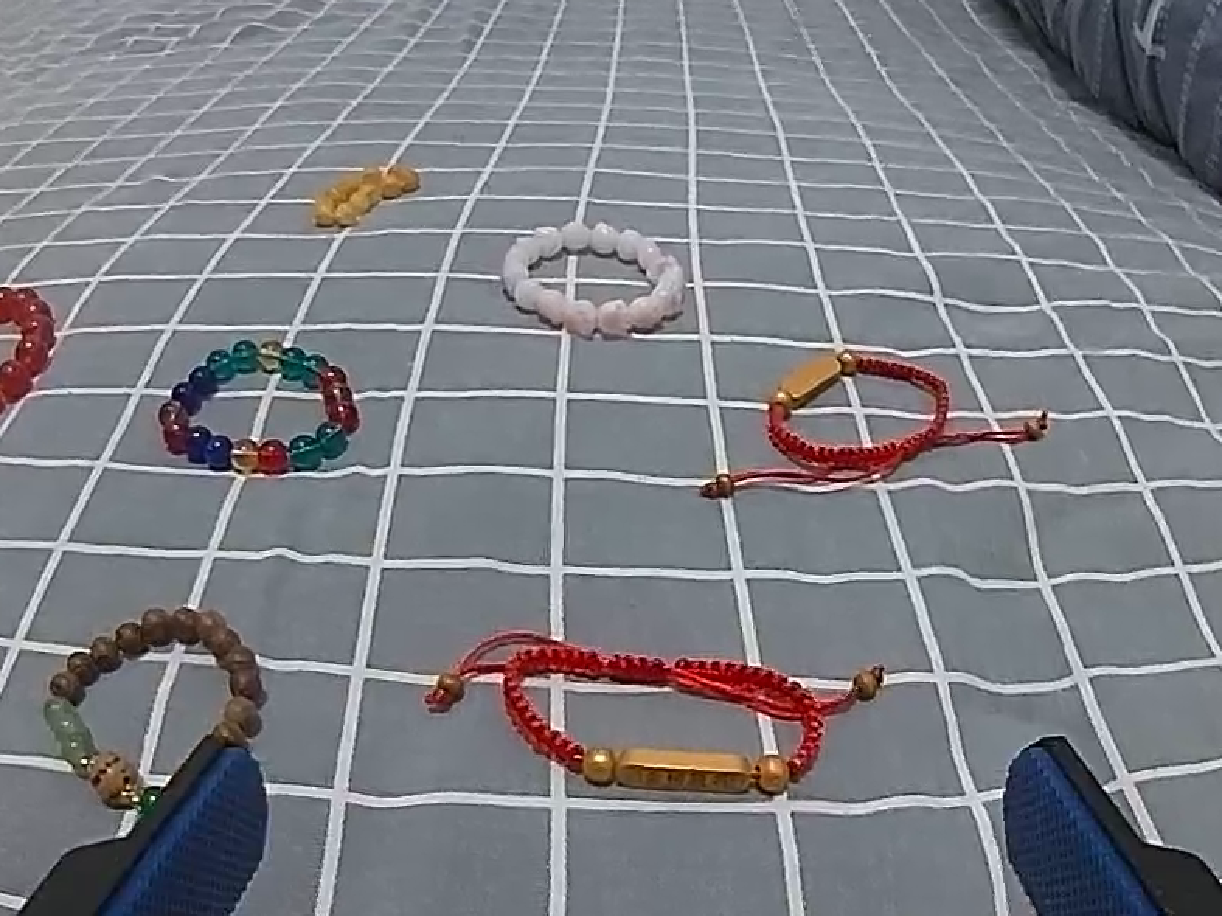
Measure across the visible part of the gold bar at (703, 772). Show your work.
Real span ≈ 3.0 cm
Edges: (617, 768), (754, 775)
Span in pixels = √((754 − 617)² + (775 − 768)²) = 137 px
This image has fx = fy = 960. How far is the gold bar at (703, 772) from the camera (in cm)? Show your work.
Distance from the camera = focal length × real span / span in pixels = 960 × 3.0 / 137 = 21.0 cm
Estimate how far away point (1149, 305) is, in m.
0.37
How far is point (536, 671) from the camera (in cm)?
22.9
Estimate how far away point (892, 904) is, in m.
0.19
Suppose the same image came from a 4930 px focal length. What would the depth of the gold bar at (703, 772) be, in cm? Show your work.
Distance from the camera = focal length × real span / span in pixels = 4930 × 3.0 / 137 = 108.0 cm
